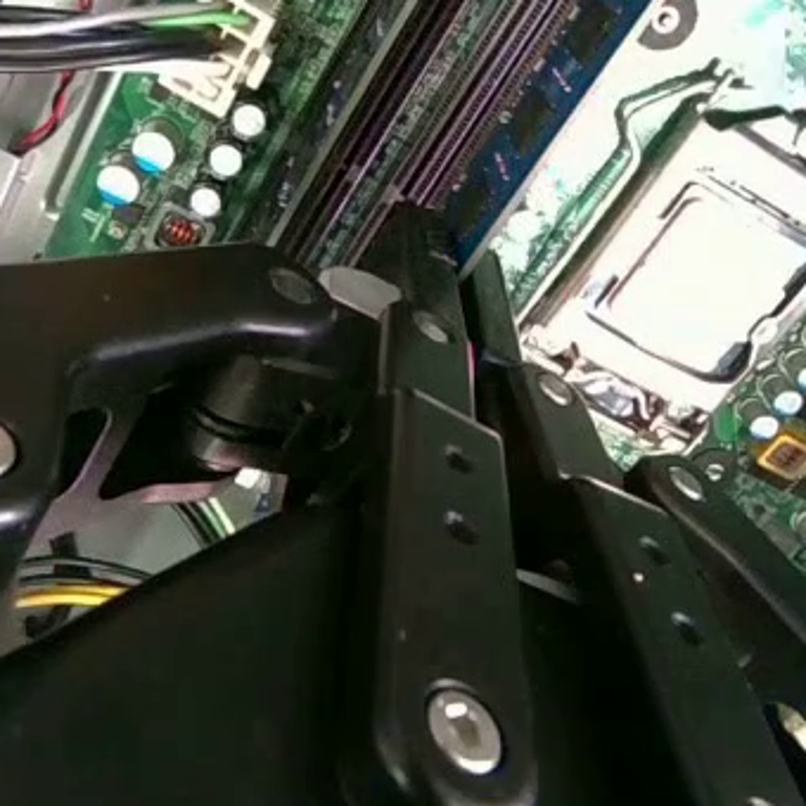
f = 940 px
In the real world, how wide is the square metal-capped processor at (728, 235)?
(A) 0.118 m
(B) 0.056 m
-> (B) 0.056 m
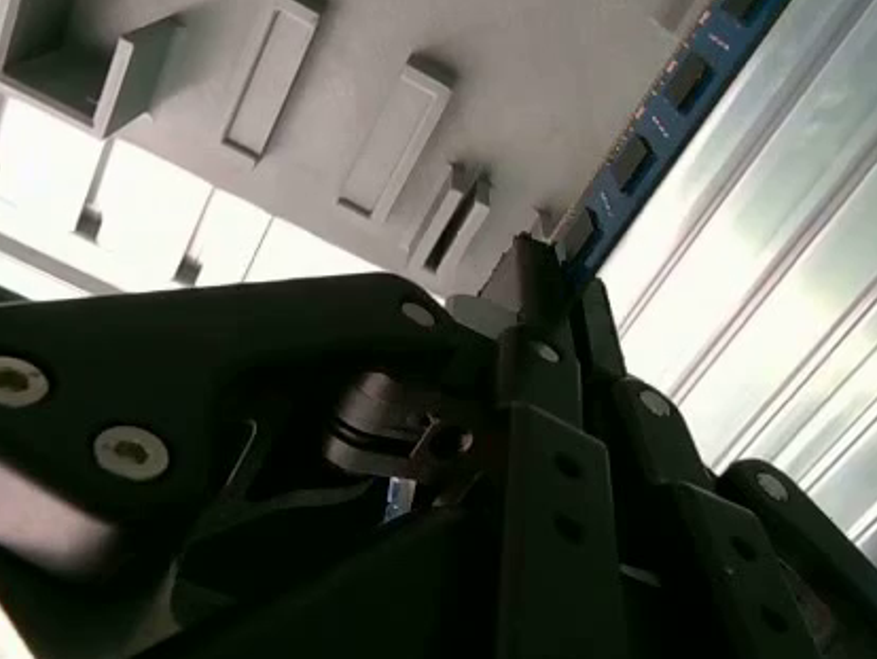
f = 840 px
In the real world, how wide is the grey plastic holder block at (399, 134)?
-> 0.019 m
